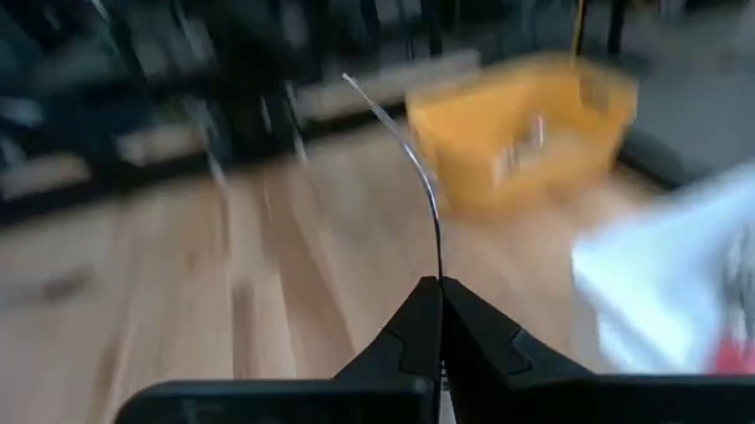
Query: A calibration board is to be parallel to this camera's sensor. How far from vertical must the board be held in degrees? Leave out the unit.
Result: 37
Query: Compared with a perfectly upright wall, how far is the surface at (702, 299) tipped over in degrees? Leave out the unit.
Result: 87
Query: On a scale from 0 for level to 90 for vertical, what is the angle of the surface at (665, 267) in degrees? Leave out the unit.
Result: 86
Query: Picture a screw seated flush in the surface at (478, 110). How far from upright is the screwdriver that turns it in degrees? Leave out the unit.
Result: 84
